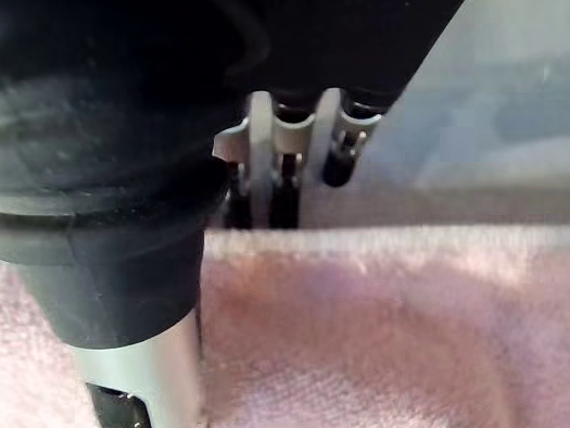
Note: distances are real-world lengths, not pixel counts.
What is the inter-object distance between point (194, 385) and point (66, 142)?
67 mm

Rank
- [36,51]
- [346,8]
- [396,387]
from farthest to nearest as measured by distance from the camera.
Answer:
[396,387]
[346,8]
[36,51]

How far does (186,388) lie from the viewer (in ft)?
0.26

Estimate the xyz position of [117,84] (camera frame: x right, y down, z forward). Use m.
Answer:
(-0.023, -0.018, 0.044)

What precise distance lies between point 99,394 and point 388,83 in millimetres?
101

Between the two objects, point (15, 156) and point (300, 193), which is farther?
point (300, 193)

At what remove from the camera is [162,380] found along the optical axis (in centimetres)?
7.2

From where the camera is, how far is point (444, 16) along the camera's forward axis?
0.07 metres

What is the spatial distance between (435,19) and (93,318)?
0.09m

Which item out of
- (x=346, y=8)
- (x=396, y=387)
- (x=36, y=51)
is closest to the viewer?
(x=36, y=51)

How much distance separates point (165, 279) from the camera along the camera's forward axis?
61 millimetres

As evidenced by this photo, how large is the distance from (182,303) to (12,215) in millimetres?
35

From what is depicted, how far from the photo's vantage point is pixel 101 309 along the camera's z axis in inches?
2.30

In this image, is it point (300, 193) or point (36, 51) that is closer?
point (36, 51)

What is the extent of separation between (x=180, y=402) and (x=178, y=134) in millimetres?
67

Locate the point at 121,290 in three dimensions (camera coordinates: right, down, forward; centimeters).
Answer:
(-3.0, 1.4, 5.8)

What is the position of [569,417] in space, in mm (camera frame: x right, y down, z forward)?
(102, 73, 121)

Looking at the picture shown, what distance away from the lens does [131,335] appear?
63 millimetres

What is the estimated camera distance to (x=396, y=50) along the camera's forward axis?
0.237 ft

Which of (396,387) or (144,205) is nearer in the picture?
(144,205)

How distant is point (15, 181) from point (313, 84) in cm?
6.4

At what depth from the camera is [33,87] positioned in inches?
1.59

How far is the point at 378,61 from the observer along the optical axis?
75 millimetres
